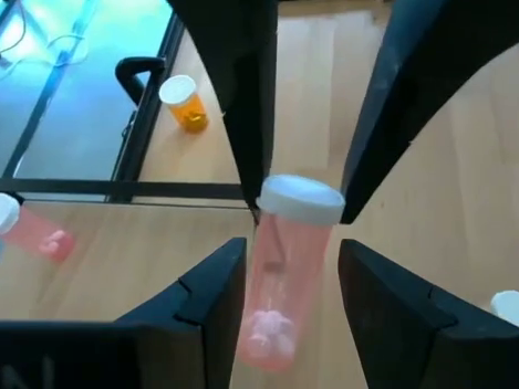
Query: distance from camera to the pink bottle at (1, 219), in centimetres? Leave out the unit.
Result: 21.3
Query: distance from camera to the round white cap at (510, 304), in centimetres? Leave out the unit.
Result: 27.4
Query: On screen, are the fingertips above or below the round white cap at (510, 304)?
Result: above
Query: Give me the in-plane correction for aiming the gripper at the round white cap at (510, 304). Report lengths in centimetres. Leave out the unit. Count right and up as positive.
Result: (18.2, -11.9)
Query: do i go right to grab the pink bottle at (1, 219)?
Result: no
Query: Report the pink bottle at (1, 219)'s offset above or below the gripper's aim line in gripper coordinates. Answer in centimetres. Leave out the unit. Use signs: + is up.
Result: -3.2
